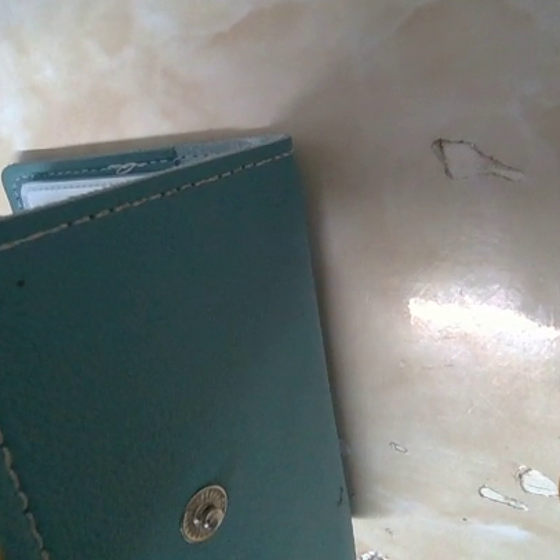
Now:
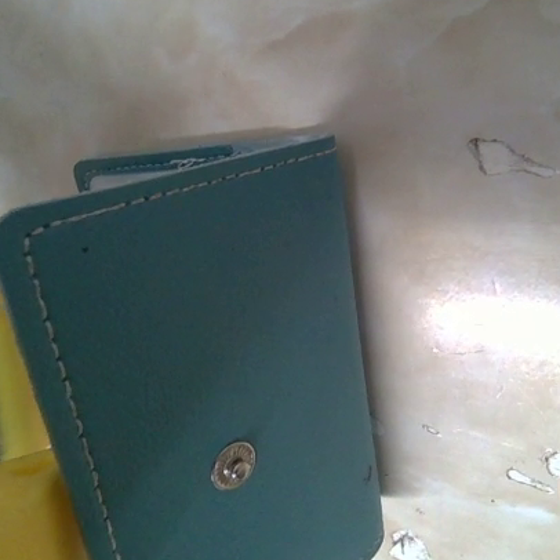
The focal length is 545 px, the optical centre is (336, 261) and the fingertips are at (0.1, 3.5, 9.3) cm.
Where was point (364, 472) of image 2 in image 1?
[336, 496]
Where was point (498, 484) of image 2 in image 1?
[470, 502]
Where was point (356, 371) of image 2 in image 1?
[324, 394]
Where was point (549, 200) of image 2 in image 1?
[519, 206]
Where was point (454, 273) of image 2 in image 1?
[420, 285]
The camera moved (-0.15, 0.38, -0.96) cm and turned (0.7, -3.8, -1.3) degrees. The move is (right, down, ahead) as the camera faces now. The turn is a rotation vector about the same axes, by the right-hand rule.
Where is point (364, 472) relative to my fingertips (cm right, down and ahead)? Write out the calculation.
Match in image 1: (336, 496)
Lens distortion: small
Corrected for the turn = (336, 496) rotated by (-0.7, 3.8, 1.3) degrees = (367, 505)
Parallax in y = 505 - 472 = 33 px
Pixels from centre = 505 - 261 = 244 px
Depth = (focal length × move down - pixels from centre × move ahead) / parallax = (545 × 0.38 - 244 × (-0.96)) / 33 = (207.1 - (-234.24)) / 33 = 441.34 / 33 = 13.4 cm
Right of the camera = (x - centre x) × depth / focal length = (364 - 336) × 13.4 / 545 = 0.7 cm
Down from the camera = (y - centre y) × depth / focal length = (472 - 261) × 13.4 / 545 = 5.2 cm
From the fingertips = (right, down, depth) - fingertips = (0.7, 5.2, 13.4) - (0.1, 3.5, 9.3) = (0.6, 1.7, 4.1) cm
Between the fingers? no
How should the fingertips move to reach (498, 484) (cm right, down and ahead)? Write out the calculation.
Match in image 1: (470, 502)
Lens distortion: small
Corrected for the turn = (470, 502) rotated by (-0.7, 3.8, 1.3) degrees = (504, 518)
Parallax in y = 518 - 484 = 34 px
Pixels from centre = 518 - 261 = 257 px
Depth = (focal length × move down - pixels from centre × move ahead) / parallax = (545 × 0.38 - 257 × (-0.96)) / 34 = (207.1 - (-246.72)) / 34 = 453.82 / 34 = 13.3 cm
Right of the camera = (x - centre x) × depth / focal length = (498 - 336) × 13.3 / 545 = 4.0 cm
Down from the camera = (y - centre y) × depth / focal length = (484 - 261) × 13.3 / 545 = 5.4 cm
From the fingertips = (right, down, depth) - fingertips = (4.0, 5.4, 13.3) - (0.1, 3.5, 9.3) = (3.9, 1.9, 4.0) cm
Between the fingers? no
